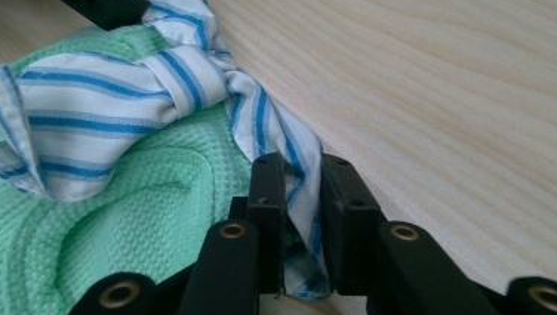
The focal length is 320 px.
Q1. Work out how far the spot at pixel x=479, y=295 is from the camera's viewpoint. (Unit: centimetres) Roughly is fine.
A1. 5 cm

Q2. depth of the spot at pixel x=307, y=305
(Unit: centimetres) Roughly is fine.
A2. 9 cm

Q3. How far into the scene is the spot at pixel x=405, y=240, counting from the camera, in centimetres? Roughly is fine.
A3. 7 cm

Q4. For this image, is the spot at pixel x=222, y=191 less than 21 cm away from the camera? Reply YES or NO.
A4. YES

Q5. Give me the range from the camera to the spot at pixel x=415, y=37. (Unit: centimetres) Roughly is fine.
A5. 15 cm

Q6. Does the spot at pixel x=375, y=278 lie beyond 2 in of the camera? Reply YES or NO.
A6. YES

